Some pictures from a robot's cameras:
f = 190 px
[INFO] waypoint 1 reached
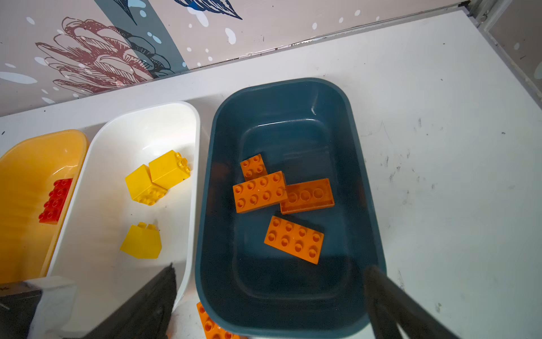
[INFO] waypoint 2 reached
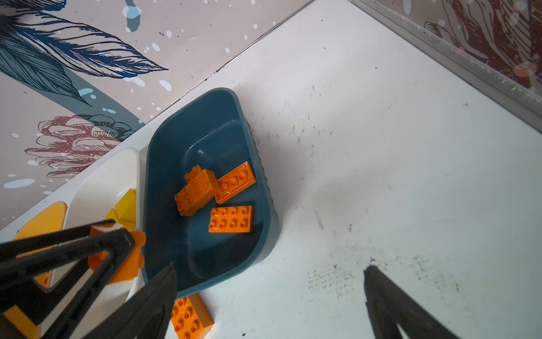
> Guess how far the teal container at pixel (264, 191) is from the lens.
19.1 centimeters
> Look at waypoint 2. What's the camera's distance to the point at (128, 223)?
31.8 centimeters
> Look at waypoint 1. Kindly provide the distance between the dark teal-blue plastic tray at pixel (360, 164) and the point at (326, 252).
10.0 centimeters
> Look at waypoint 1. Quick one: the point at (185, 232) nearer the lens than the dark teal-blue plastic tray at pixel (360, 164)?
no
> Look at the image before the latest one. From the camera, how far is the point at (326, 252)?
21.5 centimeters
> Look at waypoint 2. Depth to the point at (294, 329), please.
19.4 centimeters
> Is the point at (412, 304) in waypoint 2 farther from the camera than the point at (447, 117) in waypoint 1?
no
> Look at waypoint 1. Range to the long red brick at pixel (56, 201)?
28.5 centimeters
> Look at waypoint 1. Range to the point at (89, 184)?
24.8 centimeters
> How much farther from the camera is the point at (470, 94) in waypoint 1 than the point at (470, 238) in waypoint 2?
9.1 centimeters
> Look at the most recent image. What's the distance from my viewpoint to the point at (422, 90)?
23.4 centimeters
